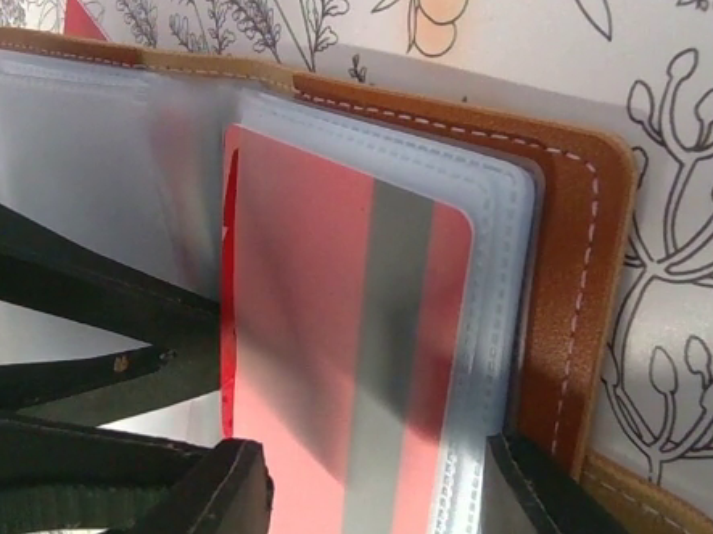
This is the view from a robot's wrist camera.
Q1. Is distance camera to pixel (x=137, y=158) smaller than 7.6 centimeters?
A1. Nope.

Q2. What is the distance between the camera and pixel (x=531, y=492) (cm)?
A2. Roughly 7.6 centimeters.

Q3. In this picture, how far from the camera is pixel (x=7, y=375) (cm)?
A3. Roughly 14.5 centimeters.

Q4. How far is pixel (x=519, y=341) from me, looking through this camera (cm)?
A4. Roughly 9.0 centimeters.

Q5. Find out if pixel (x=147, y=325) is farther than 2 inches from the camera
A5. Yep.

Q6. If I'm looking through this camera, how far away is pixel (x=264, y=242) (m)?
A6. Roughly 0.120 meters.

